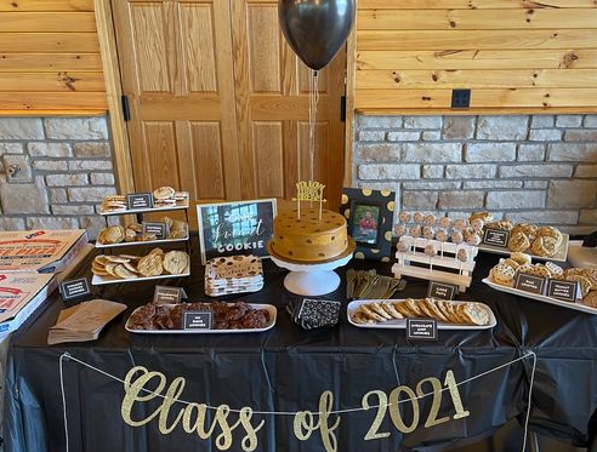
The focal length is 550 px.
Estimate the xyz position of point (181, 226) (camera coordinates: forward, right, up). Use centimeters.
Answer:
(194, -41, 0)

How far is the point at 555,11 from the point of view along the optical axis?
297cm

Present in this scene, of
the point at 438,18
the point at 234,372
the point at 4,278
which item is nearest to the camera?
the point at 234,372

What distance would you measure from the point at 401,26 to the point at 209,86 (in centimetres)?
117

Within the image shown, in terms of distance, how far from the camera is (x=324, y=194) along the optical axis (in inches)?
137

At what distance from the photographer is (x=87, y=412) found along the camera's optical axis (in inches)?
58.4

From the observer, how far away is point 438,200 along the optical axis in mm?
3278

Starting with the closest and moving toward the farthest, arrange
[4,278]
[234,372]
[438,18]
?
1. [234,372]
2. [4,278]
3. [438,18]

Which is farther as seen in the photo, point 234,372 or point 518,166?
point 518,166

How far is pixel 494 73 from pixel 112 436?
2699 mm

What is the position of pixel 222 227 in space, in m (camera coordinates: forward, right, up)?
(1.88, -0.26, 0.00)

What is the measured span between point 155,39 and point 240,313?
224 cm

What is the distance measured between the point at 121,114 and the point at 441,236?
2.30 m

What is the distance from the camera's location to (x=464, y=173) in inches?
127

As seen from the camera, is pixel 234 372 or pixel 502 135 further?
pixel 502 135

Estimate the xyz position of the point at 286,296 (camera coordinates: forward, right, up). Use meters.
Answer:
(1.67, -0.03, -0.21)

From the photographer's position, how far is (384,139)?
10.4 ft

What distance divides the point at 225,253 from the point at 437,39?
1924 mm

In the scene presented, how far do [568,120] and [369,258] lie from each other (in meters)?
1.96

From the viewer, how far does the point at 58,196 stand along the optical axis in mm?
3383

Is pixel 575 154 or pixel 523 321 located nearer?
pixel 523 321

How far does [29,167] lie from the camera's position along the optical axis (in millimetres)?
3322

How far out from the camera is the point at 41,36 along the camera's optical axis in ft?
10.4
